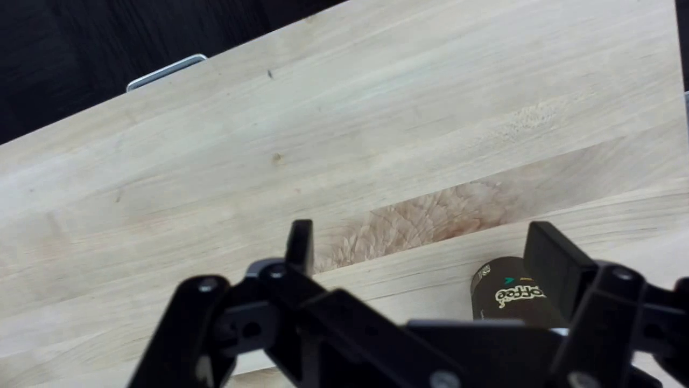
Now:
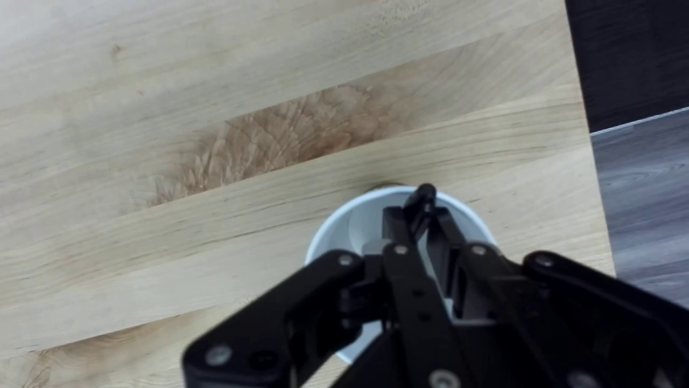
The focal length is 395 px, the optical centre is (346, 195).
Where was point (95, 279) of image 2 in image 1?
hidden
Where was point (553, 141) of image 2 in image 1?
[663, 224]
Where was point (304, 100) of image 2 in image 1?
[440, 194]
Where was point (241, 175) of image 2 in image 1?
[382, 253]
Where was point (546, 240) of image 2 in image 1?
hidden
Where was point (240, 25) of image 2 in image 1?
[385, 135]
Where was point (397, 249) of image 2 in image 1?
on the gripper
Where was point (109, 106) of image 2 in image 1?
[270, 201]
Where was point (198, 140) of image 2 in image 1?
[347, 226]
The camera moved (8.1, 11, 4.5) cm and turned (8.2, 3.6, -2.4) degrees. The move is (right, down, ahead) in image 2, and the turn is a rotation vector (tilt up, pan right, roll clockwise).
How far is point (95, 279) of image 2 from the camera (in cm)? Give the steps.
Same point in image 1: hidden, so can't triangulate
Estimated depth: about 30.4 cm
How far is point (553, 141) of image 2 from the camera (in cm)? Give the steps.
Same point in image 1: (663, 224)
Lens distortion: small
Corrected for the turn = (663, 224) rotated by (-8.2, -3.6, 2.4) degrees = (628, 292)
Disparity in y = 292 - 141 = 151 px
Pixels from centre = 292 - 195 = 97 px
Depth = (focal length * move down - pixels from centre * move ahead) / disparity = (395 * 11 - 97 * 4.5) / 151 = (4345 - 436.5) / 151 = 3908.5 / 151 = 25.9 cm
